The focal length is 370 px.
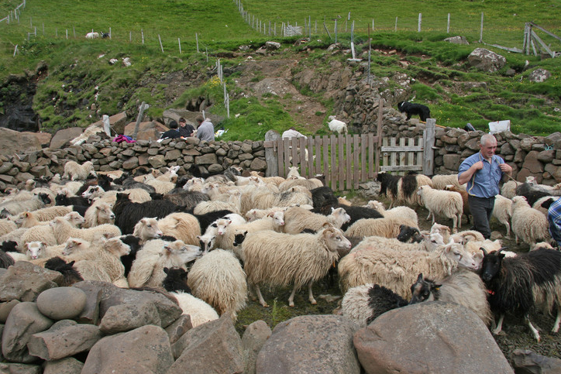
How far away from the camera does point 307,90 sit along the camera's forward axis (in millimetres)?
21560

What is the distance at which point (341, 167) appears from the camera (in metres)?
12.6

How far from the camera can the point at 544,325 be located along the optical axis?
5.12 meters

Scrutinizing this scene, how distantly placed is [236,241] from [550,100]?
17.0 metres

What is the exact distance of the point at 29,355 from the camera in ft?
11.0

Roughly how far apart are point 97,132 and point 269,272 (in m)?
15.8

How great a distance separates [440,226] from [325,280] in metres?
2.20

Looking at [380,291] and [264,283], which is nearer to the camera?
[380,291]

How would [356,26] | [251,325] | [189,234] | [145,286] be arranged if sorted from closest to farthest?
[251,325] → [145,286] → [189,234] → [356,26]

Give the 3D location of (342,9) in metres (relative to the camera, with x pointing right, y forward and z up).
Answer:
(6.97, 41.64, 19.87)

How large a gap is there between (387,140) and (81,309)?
38.0ft

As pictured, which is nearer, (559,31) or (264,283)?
(264,283)

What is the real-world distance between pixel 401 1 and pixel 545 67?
2862 cm

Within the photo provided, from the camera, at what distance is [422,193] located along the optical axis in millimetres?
9619

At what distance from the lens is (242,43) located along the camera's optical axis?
29096 millimetres

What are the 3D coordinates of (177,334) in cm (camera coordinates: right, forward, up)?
(-103, 373, -149)

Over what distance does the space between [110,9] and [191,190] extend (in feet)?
138

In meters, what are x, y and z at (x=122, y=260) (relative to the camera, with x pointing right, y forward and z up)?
(-2.53, 5.90, -1.17)

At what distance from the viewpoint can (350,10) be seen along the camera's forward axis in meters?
41.3

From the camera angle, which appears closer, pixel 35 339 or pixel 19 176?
pixel 35 339

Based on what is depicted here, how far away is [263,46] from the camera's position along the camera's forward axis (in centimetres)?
2791

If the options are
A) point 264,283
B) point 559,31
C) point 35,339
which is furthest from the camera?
point 559,31

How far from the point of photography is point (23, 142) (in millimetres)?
16227
